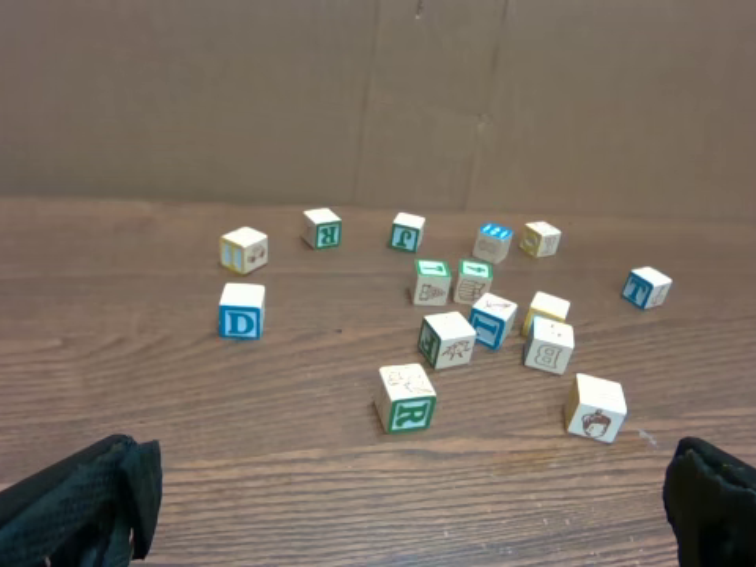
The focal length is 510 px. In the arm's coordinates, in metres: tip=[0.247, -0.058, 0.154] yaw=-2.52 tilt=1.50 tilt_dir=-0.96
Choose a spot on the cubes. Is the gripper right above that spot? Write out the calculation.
Cubes: at (448, 337)
Where the gripper would land: below the picture
Error right in the picture ≈ 0.060 m
Error up in the picture ≈ 0.237 m
Picture right, in the arm's axes = (cos(yaw), sin(yaw)) = (cos(-2.52), sin(-2.52)) = (-0.813, -0.582)
Picture up, in the arm's axes = (-sin(yaw), cos(yaw)) = (0.582, -0.813)
Move = error right × picture right + error up × picture up = 0.060 × (-0.813, -0.582) + 0.237 × (0.582, -0.813) = (0.089, -0.228) m
New position = tip + move = (0.247, -0.058) + (0.089, -0.228) = (0.336, -0.286) m
Distance to move = √(0.089² + (-0.228)²) = 0.245 m
Lined up (within 0.02 m)? 0.245 ≥ 0.02, so no
